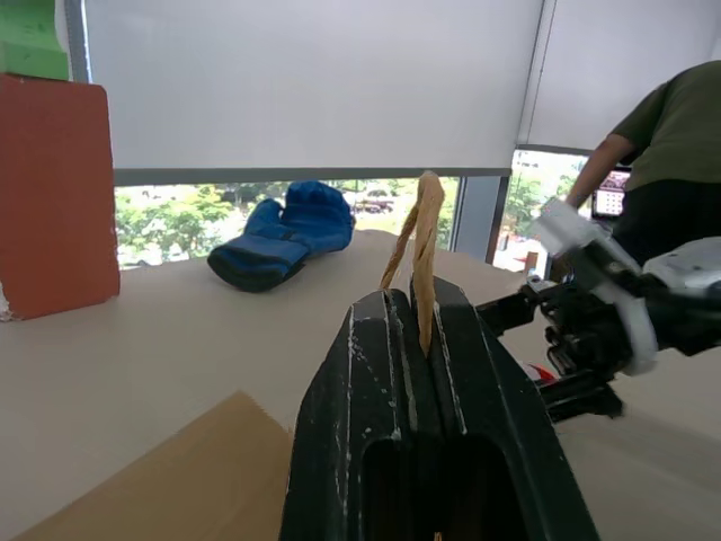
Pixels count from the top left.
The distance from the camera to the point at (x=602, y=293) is 23.5 centimeters.
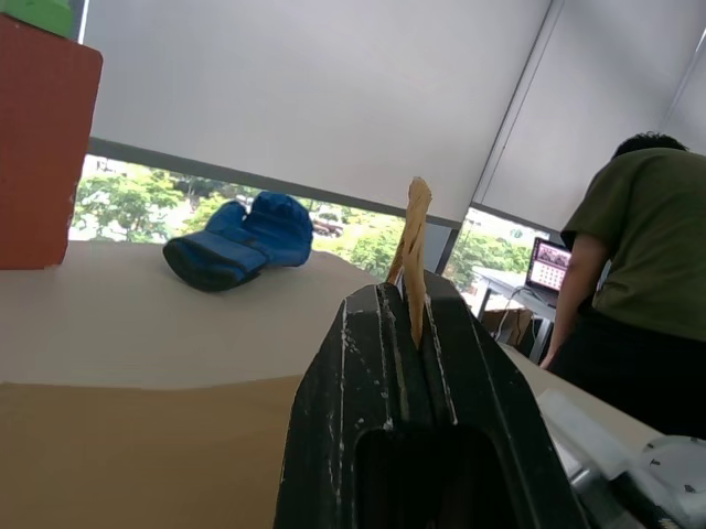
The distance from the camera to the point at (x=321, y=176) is 97.9 centimeters.
